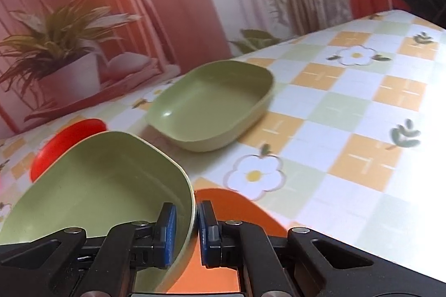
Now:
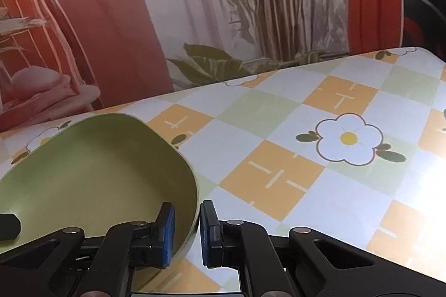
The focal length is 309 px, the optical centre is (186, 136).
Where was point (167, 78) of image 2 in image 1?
[229, 55]
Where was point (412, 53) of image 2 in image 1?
[393, 13]
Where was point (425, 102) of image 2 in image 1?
[400, 35]
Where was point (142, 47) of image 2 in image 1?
[210, 33]
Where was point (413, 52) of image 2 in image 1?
[393, 12]
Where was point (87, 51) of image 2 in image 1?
[170, 38]
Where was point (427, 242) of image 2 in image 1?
[409, 89]
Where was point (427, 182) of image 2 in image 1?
[404, 67]
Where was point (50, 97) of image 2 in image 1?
[140, 76]
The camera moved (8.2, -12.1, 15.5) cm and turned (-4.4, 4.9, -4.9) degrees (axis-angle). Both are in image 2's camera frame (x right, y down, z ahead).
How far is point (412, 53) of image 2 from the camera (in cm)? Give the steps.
In image 1: (393, 13)
Lens distortion: too large to triangulate
Depth by eye ~ 27.5 cm
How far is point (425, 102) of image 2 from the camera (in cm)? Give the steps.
In image 1: (400, 35)
Lens distortion: too large to triangulate
Depth by eye ~ 21.9 cm
